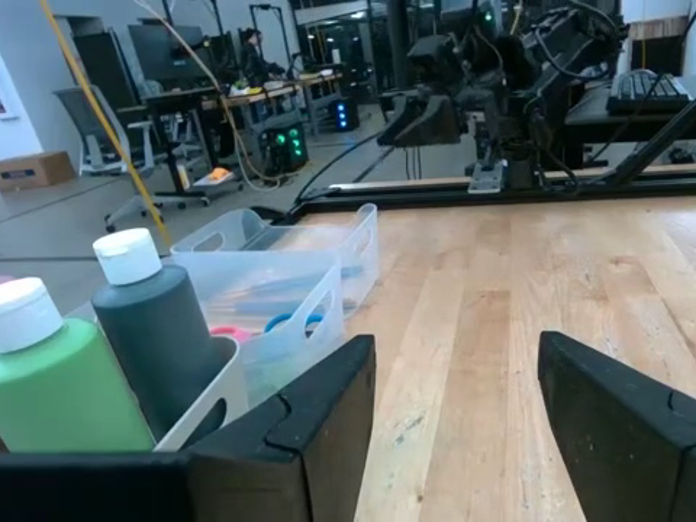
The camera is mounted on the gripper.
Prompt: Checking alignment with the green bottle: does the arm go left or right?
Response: From what I can see, left.

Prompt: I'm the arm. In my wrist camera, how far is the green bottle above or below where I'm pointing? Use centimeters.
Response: Approximately 5.6cm down.

